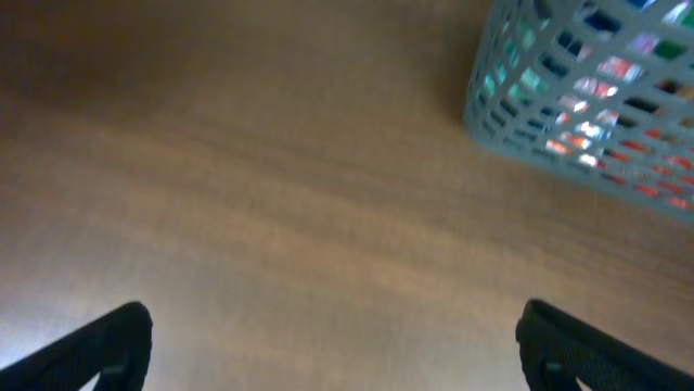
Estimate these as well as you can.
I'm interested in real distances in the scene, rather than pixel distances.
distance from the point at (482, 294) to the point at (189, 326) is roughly 29.2 centimetres
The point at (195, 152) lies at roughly 37.8 centimetres from the camera.
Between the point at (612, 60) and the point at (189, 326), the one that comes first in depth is the point at (612, 60).
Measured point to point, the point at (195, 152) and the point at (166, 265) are 12.1 centimetres apart.
